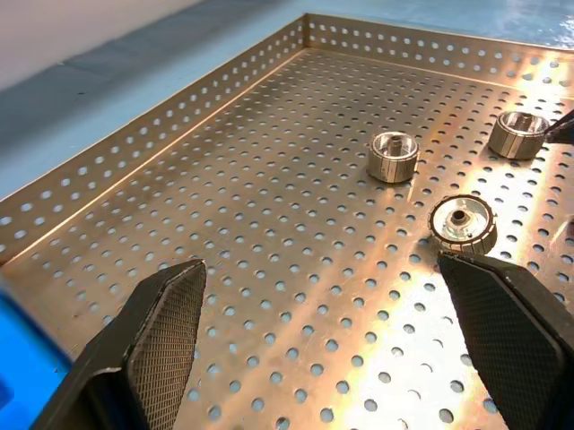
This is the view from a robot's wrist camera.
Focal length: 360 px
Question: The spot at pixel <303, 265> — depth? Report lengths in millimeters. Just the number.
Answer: 229

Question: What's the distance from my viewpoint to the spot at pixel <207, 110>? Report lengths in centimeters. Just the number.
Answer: 35.4

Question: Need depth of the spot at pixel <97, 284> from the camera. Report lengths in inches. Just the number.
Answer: 9.1

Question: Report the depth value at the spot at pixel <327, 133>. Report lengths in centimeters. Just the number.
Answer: 32.2

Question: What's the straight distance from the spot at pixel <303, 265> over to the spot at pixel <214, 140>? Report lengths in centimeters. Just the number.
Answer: 16.5

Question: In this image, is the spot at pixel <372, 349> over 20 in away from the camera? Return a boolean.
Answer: False

